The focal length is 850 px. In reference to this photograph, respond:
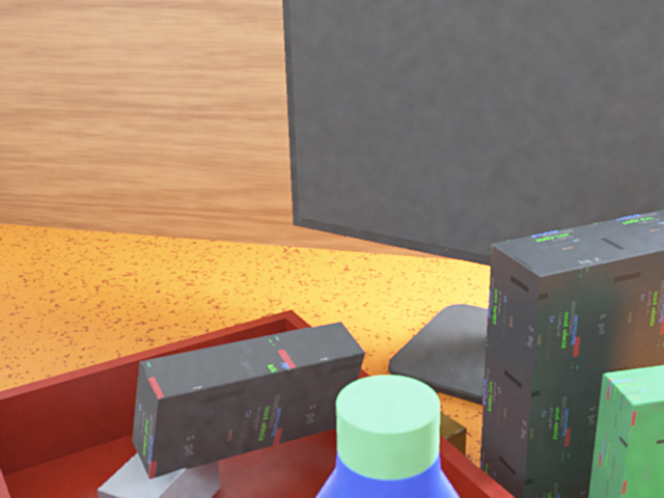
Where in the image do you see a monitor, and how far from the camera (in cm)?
(470, 134), 78.8 cm

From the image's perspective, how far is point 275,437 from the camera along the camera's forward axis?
66.9 centimetres

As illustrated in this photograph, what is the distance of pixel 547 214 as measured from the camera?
2.546ft

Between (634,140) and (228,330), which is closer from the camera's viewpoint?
(634,140)

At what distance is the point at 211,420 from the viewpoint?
620 mm

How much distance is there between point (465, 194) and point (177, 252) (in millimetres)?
470

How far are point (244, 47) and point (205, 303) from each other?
0.320m

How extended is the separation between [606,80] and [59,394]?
0.523 meters

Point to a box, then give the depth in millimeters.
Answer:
(241, 396), 621 millimeters

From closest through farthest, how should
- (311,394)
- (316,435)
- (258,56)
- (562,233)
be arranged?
(562,233)
(311,394)
(316,435)
(258,56)

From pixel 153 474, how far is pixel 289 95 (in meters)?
0.422

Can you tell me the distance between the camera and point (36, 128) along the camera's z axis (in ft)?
3.858

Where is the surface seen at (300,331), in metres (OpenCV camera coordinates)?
(-0.025, 0.064, 0.667)

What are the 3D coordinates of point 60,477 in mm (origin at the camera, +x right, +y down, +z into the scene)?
(-225, 189, 708)

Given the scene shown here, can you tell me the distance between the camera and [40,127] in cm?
117.4

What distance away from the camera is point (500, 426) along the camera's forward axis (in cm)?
60.4

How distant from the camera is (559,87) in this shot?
0.729 metres

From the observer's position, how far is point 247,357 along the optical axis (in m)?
0.631

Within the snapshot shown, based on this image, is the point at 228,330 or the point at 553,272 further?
the point at 228,330
